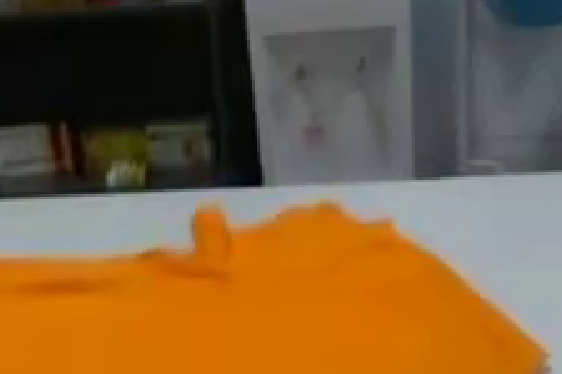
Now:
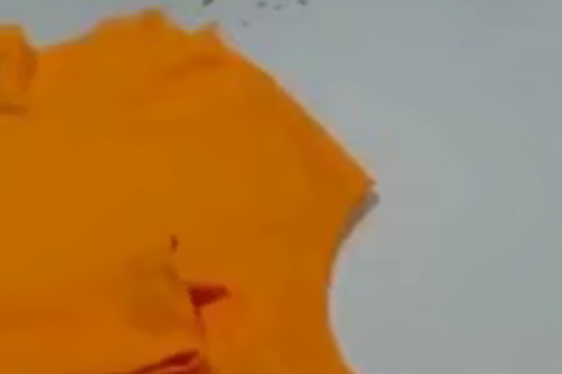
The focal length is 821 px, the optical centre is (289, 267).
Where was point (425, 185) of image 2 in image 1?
out of view
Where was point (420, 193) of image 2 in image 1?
out of view
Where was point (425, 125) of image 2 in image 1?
out of view
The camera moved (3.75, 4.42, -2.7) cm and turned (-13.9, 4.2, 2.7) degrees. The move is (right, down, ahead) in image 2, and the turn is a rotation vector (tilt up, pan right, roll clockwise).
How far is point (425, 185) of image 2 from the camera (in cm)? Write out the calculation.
In image 1: out of view, so can't triangulate
Depth by eye: about 38.1 cm
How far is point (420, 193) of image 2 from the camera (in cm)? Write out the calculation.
In image 1: out of view, so can't triangulate
Depth by eye: about 37.6 cm
